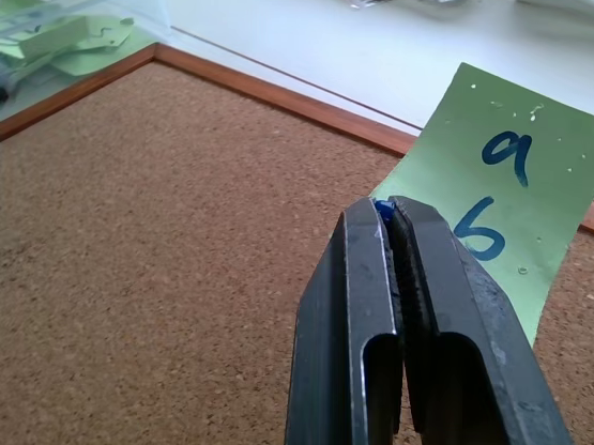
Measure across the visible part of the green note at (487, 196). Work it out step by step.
Actual size ≈ 5.5 cm
Endpoints: (403, 159), (573, 235)
Size in pixels = √((573 − 403)² + (235 − 159)²) = 186 px
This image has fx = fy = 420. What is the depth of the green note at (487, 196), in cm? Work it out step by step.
Distance = focal length × actual size ÷ size in pixels = 420 × 5.5 ÷ 186 = 12.4 cm
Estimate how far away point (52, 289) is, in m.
0.180
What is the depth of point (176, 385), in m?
0.149
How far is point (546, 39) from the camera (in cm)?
32.6
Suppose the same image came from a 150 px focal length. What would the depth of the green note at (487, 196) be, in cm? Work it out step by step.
Distance = focal length × actual size ÷ size in pixels = 150 × 5.5 ÷ 186 = 4.4 cm
